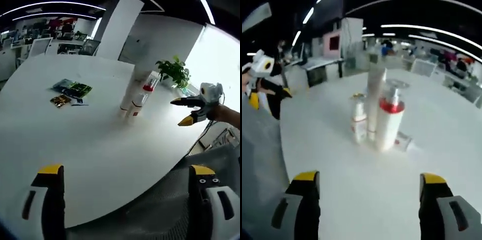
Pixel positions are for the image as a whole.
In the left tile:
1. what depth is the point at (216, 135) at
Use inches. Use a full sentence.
The camera sees the point at (216, 135) at a depth of 61.1 inches.
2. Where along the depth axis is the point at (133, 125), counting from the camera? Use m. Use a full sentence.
The point at (133, 125) appears at a camera distance of 0.363 meters.
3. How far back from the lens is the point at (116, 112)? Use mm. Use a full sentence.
The distance between the lens and the point at (116, 112) is 386 millimeters.
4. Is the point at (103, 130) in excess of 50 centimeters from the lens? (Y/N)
N
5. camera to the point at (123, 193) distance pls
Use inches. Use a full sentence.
Measured from the camera, the point at (123, 193) is 7.4 inches away.
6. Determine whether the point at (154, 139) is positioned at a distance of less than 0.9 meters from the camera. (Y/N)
Y
